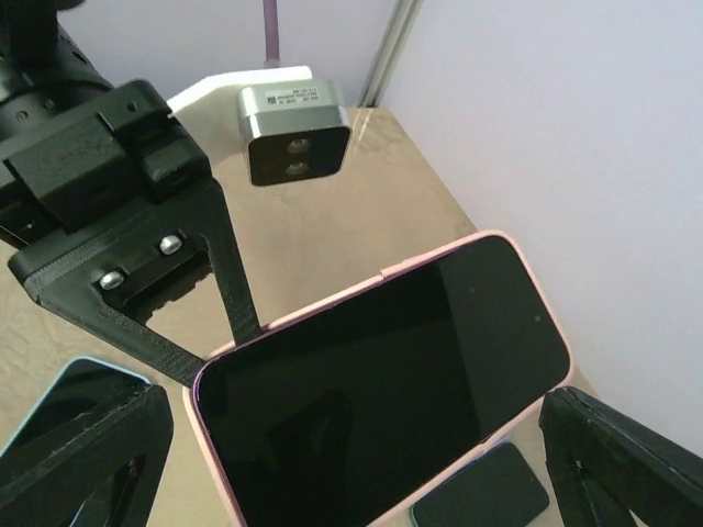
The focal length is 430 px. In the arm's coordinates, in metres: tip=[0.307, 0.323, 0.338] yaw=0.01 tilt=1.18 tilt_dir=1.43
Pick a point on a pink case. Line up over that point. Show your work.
Pink case: pixel (406, 266)
Going straight down, the gripper lands at: (296, 472)
Gap right in the picture ≈ 0.033 m
Gap up in the picture ≈ 0.074 m
Picture right, in the arm's axes = (cos(yaw), sin(yaw)) = (cos(0.01), sin(0.01)) = (1.000, 0.010)
Picture up, in the arm's axes = (-sin(yaw), cos(yaw)) = (-0.010, 1.000)
Move = gap right · picture right + gap up · picture up = 0.033 · (1.000, 0.010) + 0.074 · (-0.010, 1.000) = (0.032, 0.074) m
New position = tip + move = (0.307, 0.323) + (0.032, 0.074) = (0.339, 0.397) m
Length of the move = √(0.032² + 0.074²) = 0.081 m
Lined up before the move (within 0.02 m)? 0.081 ≥ 0.02, so no
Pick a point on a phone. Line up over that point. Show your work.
Phone: pixel (333, 419)
Going straight down, the gripper lands at: (296, 472)
Gap right in the picture ≈ 0.010 m
Gap up in the picture ≈ 0.017 m
Picture right, in the arm's axes = (cos(yaw), sin(yaw)) = (cos(0.01), sin(0.01)) = (1.000, 0.010)
Picture up, in the arm's axes = (-sin(yaw), cos(yaw)) = (-0.010, 1.000)
Move = gap right · picture right + gap up · picture up = 0.010 · (1.000, 0.010) + 0.017 · (-0.010, 1.000) = (0.010, 0.017) m
New position = tip + move = (0.307, 0.323) + (0.010, 0.017) = (0.317, 0.340) m
Length of the move = √(0.010² + 0.017²) = 0.01972 m
Lined up before the move (within 0.02 m)? 0.01972 < 0.02, so yes
